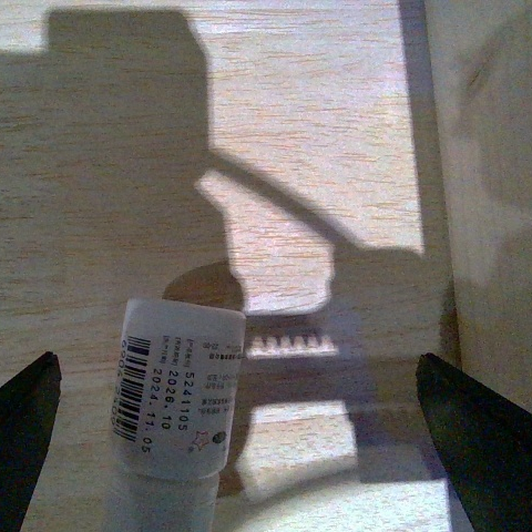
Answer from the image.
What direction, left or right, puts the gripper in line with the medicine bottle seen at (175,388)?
left
